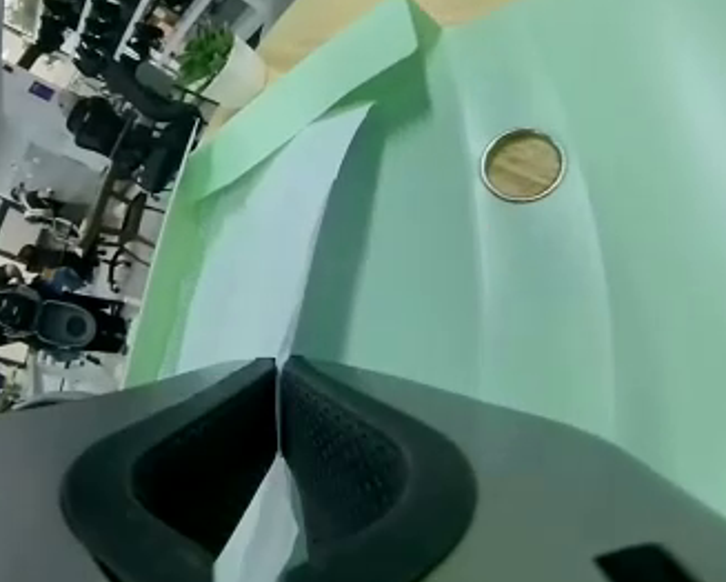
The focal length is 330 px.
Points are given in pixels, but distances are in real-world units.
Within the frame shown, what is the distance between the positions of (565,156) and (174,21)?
3.163 metres

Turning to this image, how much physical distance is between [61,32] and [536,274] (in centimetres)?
372.8

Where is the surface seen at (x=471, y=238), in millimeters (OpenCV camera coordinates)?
(38, -17, 117)

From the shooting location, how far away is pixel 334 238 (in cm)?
15.7

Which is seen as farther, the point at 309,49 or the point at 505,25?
the point at 309,49

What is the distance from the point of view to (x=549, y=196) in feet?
0.335

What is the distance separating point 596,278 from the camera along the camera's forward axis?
0.306 ft

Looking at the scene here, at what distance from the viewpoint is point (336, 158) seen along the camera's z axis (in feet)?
0.527

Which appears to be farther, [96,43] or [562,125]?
[96,43]

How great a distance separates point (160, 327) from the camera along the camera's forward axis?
0.223 meters

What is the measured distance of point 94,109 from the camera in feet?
6.537

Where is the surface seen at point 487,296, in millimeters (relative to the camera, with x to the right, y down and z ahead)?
(40, 3, 112)

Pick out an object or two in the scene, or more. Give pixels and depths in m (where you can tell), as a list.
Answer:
- folder (698, 178)
- thin paper (285, 243)
- round snap button (522, 165): 0.108 m

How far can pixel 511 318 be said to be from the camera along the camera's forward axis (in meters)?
0.107

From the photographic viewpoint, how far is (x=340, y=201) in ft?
0.517

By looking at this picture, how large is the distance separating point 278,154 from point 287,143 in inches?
0.63

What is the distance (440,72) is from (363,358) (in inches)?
4.99
